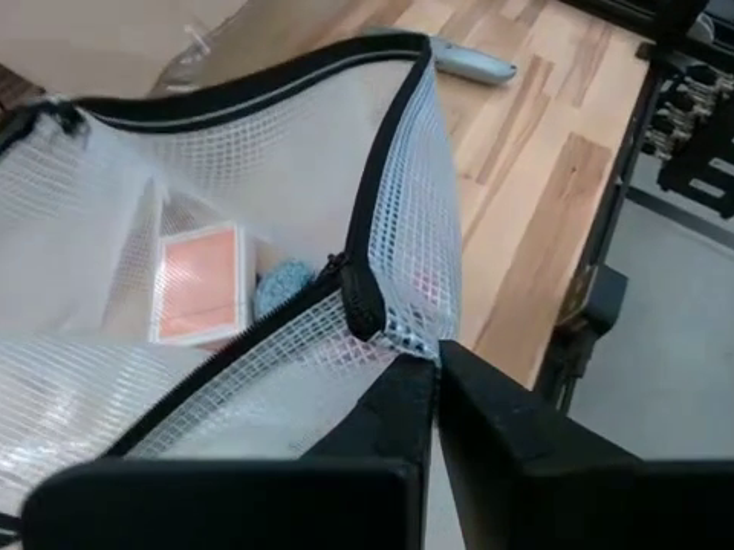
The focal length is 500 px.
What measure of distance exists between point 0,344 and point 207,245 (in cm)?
13.4

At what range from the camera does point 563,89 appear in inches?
20.55

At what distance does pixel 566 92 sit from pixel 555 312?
270mm

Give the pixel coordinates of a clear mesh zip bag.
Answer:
[129,306]

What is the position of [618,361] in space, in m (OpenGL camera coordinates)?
(0.702, -0.241, -1.338)

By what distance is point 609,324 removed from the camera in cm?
32.6

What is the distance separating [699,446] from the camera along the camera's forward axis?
1.233m

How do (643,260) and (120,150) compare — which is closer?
(120,150)

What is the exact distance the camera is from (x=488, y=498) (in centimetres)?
6.9

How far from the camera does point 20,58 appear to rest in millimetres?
307

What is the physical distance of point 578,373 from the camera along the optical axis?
321 millimetres

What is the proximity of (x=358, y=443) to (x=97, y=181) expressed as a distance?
0.356 meters

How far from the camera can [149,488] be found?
3.5 cm

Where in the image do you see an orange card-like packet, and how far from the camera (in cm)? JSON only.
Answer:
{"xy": [198, 283], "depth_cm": 33.6}

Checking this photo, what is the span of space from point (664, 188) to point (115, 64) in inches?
28.43

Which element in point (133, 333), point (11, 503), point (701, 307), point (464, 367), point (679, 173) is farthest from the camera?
point (701, 307)

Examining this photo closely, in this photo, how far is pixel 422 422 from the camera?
6.7 centimetres

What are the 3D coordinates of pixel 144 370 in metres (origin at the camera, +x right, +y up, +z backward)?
(-0.136, -0.059, -0.309)

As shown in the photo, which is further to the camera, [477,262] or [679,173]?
[679,173]
